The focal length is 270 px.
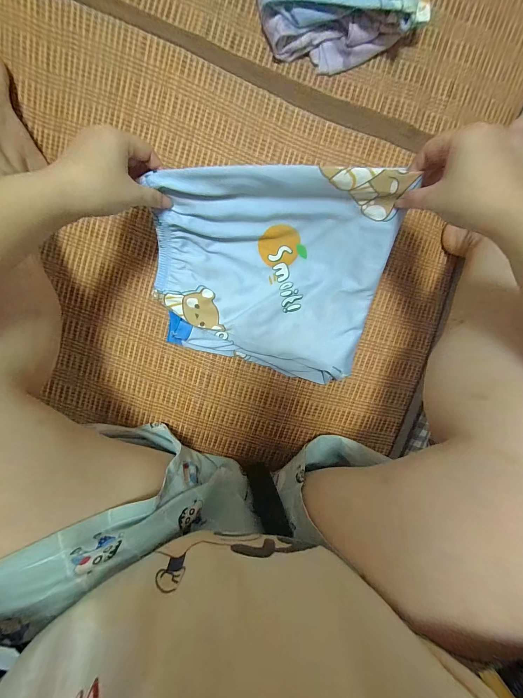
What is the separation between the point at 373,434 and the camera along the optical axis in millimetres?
434

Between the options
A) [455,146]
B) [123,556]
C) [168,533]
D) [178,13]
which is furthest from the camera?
[178,13]

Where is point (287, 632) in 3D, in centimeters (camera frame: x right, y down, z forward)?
(1.7, 18.9, 18.3)

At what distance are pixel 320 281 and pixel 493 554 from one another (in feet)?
0.999

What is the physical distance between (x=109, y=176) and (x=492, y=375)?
1.201ft

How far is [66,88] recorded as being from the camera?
36.0 cm

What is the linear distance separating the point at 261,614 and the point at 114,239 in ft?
1.444

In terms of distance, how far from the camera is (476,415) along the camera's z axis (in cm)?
22.3

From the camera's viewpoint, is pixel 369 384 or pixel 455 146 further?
pixel 369 384

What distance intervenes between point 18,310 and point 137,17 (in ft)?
1.295

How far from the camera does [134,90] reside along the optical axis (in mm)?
355

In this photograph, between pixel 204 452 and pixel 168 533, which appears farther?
pixel 204 452

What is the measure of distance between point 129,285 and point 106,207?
151 millimetres

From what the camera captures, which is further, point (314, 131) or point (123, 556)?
point (314, 131)

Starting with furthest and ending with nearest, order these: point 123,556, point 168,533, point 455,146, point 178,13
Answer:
point 178,13 → point 168,533 → point 123,556 → point 455,146

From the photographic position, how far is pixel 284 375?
0.407m

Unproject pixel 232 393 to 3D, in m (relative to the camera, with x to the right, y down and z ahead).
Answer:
(-0.043, 0.066, 0.413)

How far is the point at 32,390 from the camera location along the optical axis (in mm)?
242

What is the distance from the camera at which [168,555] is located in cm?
23.7

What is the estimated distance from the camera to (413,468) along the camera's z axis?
23.7 centimetres

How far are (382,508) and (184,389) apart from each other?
288 millimetres

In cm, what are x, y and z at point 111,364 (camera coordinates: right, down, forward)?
(-21.8, 2.3, 39.9)

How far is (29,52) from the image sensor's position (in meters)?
0.352
